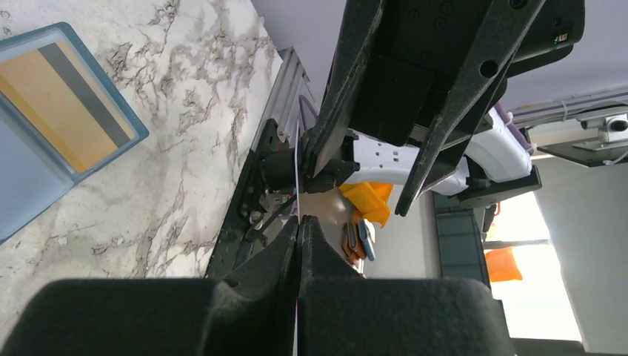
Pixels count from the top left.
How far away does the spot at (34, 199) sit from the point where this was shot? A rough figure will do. roughly 0.22 m
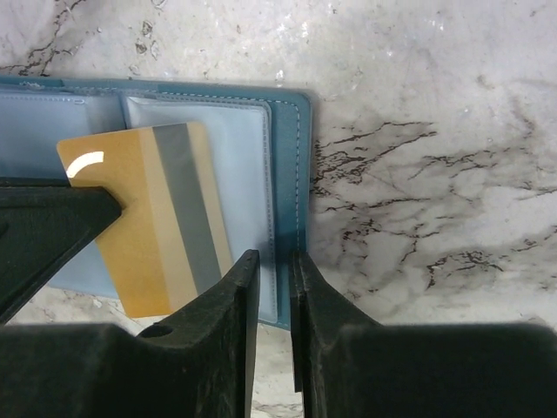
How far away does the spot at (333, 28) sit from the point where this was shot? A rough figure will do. roughly 0.11 m
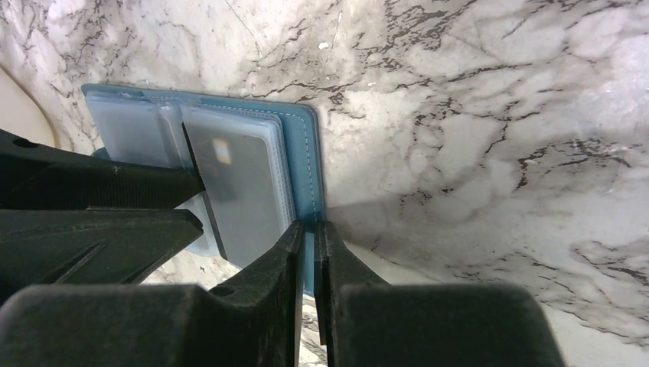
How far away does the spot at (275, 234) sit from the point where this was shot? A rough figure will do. roughly 0.16 m
